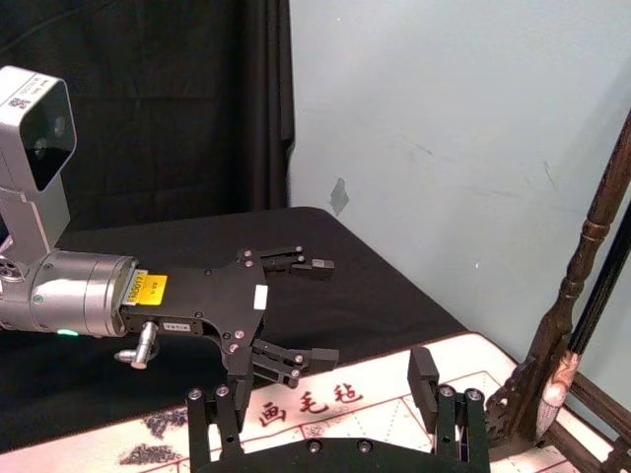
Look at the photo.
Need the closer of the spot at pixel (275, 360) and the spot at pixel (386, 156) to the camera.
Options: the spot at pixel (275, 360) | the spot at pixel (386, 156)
the spot at pixel (275, 360)
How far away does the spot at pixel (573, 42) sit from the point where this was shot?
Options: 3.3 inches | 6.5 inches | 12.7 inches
12.7 inches
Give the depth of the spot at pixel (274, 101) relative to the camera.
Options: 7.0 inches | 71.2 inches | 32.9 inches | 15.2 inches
32.9 inches
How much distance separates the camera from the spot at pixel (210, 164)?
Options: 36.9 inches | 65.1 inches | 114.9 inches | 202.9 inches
36.9 inches
